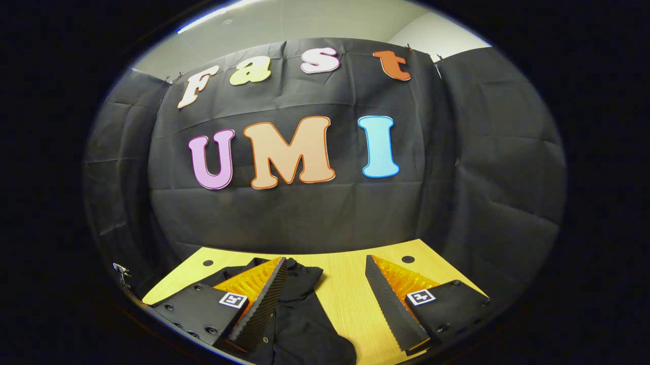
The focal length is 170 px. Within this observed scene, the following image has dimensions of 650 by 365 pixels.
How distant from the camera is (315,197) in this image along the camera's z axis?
0.698 meters

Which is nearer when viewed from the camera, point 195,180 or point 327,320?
point 327,320

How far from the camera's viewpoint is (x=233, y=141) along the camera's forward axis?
64.9cm

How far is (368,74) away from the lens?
1.856 feet

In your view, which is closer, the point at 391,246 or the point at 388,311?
the point at 388,311

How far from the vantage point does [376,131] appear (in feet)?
2.082

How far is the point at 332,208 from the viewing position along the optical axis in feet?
2.314

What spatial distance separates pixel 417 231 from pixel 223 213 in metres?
0.973

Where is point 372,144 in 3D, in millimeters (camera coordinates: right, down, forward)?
(220, -261, 647)

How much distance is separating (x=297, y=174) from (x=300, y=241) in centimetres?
34.0

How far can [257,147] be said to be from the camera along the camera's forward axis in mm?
652

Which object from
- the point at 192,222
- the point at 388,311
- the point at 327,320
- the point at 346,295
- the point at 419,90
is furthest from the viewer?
the point at 192,222

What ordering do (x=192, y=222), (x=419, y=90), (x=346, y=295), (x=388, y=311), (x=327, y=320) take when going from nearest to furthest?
(x=388, y=311), (x=327, y=320), (x=346, y=295), (x=419, y=90), (x=192, y=222)

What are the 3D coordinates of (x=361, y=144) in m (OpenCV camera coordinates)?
(0.169, -0.258, 0.649)

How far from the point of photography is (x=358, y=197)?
0.694m

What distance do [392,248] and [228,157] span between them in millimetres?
879

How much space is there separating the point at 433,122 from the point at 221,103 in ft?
3.506

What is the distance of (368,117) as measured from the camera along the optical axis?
621 millimetres

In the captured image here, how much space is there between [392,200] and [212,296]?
29.03 inches

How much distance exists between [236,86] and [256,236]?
2.879ft

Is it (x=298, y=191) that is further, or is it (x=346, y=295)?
(x=298, y=191)

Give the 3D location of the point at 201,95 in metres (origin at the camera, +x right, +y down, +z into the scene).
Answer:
(-0.683, -0.676, 0.586)

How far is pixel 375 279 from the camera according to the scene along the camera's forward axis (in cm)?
11.7
